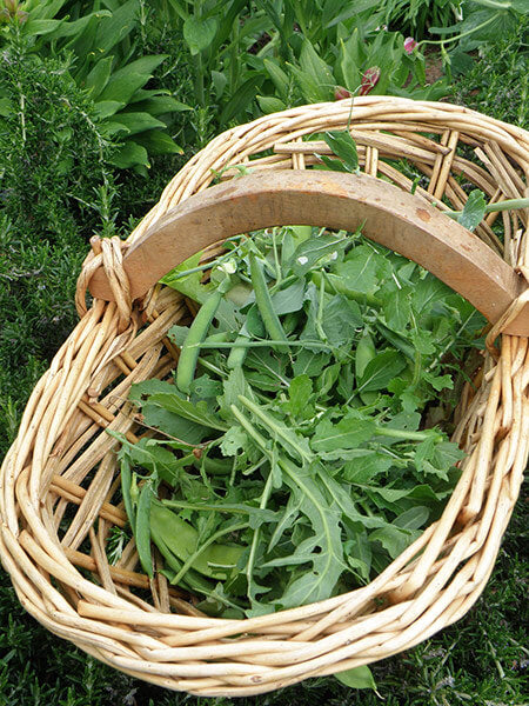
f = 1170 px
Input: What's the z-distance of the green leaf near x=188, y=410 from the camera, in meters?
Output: Close to 0.80 m.
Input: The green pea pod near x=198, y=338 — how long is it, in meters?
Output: around 0.08 m
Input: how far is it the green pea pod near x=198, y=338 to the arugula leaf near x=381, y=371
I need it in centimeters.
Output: 13 cm
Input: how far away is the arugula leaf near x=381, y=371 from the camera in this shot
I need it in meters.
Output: About 0.81 m.
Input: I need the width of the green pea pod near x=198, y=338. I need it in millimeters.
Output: The green pea pod near x=198, y=338: about 12 mm.
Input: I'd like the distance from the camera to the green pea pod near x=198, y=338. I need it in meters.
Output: Approximately 0.83 m.
